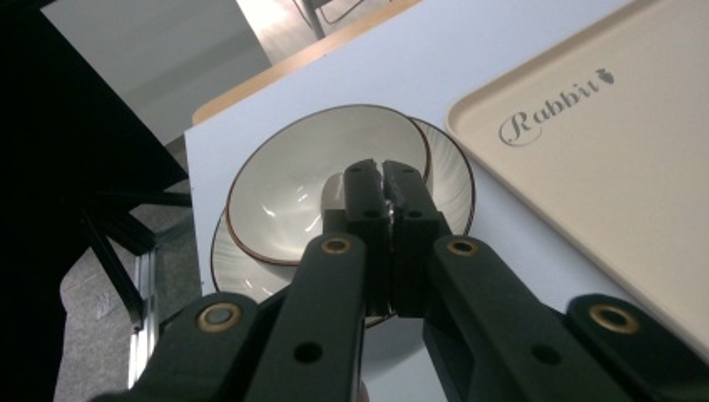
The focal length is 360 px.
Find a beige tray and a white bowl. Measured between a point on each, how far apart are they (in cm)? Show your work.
Beige tray: at (584, 129), depth ≈ 25.0 cm
White bowl: at (348, 134), depth ≈ 23.3 cm
Offset across the image ≈ 16.3 cm
Depth offset = 25.0 − 23.3 = 1.7 cm
Straight-line distance = √(offset across the image² + depth offset²) = √(16.3² + 1.7²) = 16.4 cm
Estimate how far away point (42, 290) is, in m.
1.044
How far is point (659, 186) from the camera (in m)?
0.206
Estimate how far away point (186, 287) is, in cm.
120.5
